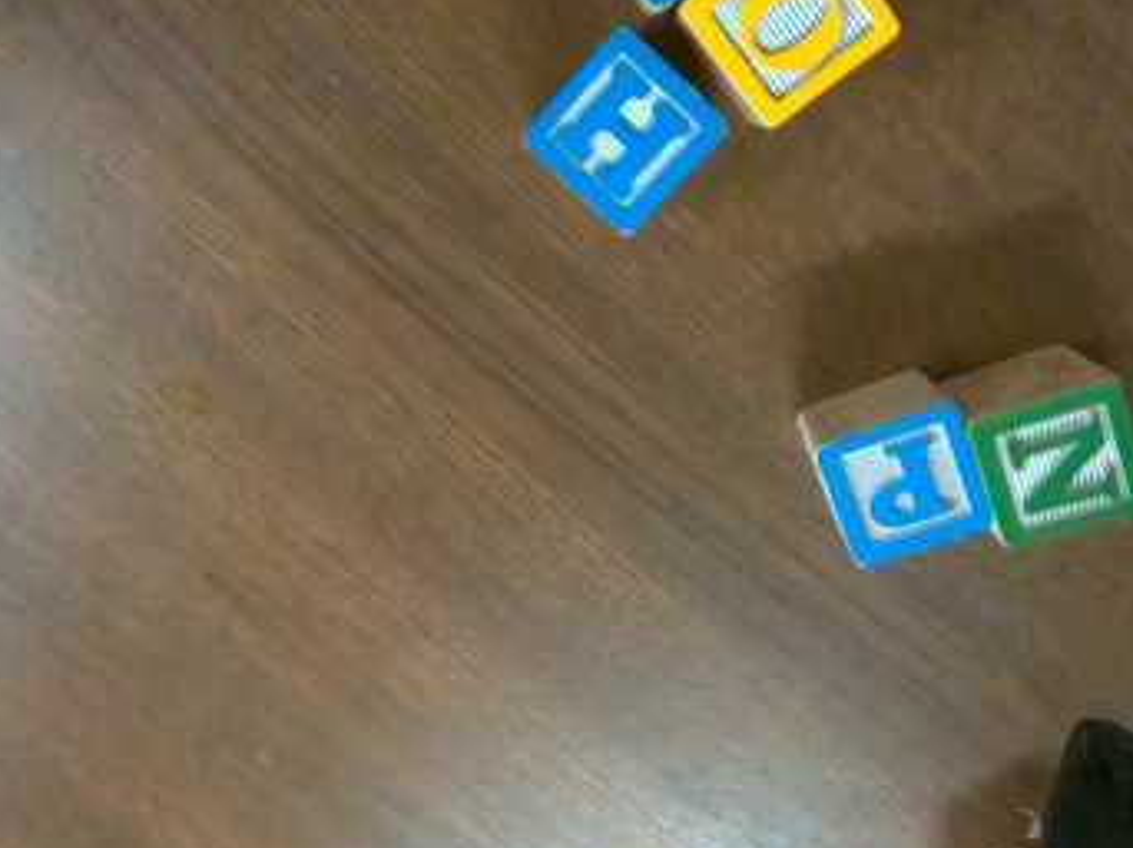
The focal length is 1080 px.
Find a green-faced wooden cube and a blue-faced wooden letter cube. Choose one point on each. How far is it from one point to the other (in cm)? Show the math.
Green-faced wooden cube: pixel (1051, 422), depth ≈ 21.8 cm
Blue-faced wooden letter cube: pixel (624, 134), depth ≈ 21.6 cm
Gap in the image plane ≈ 10.5 cm
Depth gap = 21.8 − 21.6 = 0.2 cm
Straight-line distance = √(gap in the image plane² + depth gap²) = √(10.5² + 0.2²) = 10.5 cm
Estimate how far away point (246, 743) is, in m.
0.312
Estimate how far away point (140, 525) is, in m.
0.296
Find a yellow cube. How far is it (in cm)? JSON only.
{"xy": [786, 14], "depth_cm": 20.4}
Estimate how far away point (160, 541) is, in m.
0.296
